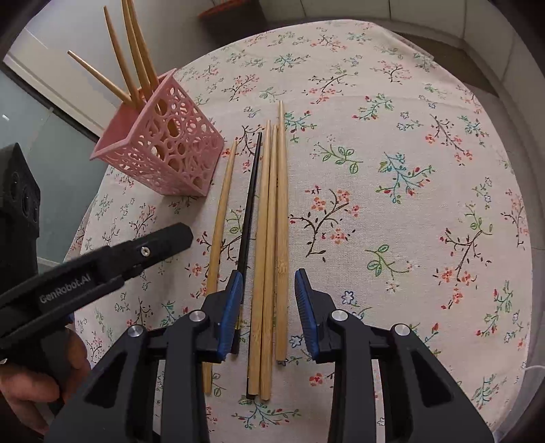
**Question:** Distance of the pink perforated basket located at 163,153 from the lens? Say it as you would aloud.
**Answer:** fourteen centimetres

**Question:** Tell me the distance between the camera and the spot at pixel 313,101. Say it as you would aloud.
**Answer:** nineteen centimetres

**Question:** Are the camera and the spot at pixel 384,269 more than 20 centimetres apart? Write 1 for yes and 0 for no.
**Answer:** 0

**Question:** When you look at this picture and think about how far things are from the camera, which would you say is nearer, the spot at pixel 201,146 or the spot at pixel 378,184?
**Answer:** the spot at pixel 378,184

